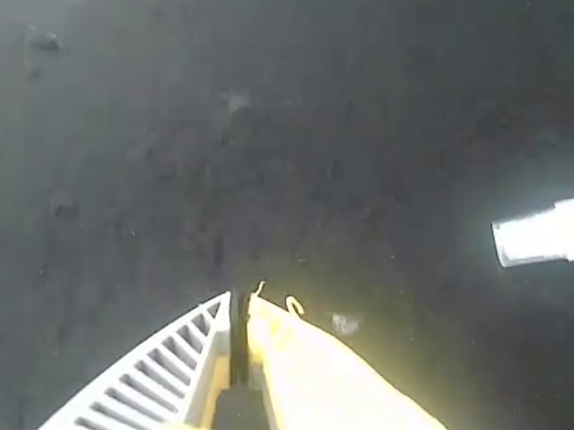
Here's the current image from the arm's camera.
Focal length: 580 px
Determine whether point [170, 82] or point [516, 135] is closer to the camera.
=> point [516, 135]
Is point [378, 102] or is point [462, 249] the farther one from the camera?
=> point [378, 102]
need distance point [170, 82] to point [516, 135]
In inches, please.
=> 8.7
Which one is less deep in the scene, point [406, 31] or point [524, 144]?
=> point [524, 144]
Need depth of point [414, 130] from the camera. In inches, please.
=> 11.9
